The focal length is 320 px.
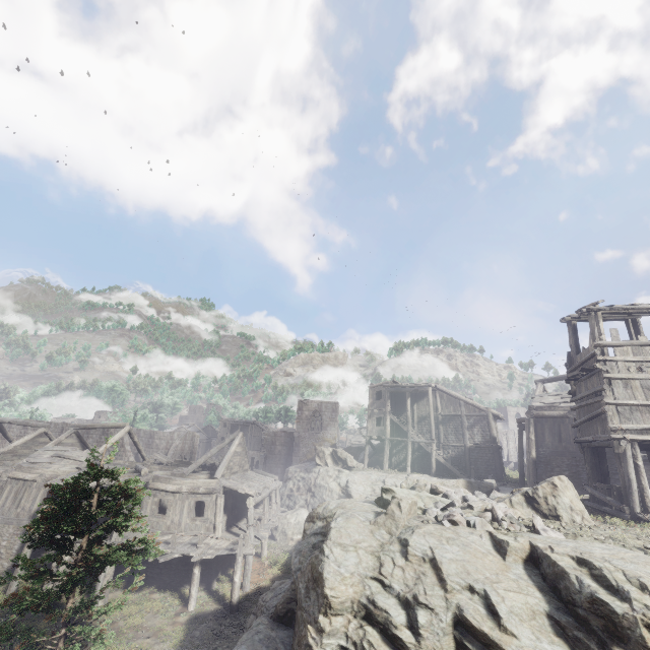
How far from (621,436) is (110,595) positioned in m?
25.7

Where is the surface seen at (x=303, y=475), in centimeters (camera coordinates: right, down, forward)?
(-216, 1492, 3216)

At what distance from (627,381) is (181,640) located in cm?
2167

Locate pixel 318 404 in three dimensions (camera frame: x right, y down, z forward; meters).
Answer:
(-0.97, 11.67, 47.56)

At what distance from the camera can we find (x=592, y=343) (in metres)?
13.8

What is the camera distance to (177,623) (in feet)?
50.5

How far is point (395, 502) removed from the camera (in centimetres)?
934

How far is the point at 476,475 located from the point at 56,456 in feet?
111

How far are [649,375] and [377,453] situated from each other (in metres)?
27.0

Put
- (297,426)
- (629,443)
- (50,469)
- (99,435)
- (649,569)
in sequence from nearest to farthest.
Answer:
(649,569) → (629,443) → (50,469) → (99,435) → (297,426)

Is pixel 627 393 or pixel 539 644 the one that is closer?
pixel 539 644

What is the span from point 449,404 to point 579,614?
1126 inches

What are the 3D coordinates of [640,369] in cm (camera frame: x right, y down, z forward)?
(1254, 176, 1292)

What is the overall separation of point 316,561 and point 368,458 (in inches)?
1083

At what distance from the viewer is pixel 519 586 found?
6.93m

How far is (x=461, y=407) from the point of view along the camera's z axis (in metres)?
32.8

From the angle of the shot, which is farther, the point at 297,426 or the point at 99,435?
the point at 297,426

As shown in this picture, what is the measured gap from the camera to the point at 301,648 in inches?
303

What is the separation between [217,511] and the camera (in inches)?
788

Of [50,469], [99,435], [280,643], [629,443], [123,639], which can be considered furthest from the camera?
[99,435]

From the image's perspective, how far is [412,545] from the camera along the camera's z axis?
801 centimetres

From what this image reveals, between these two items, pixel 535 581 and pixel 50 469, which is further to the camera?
pixel 50 469

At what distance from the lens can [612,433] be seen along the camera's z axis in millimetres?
12477
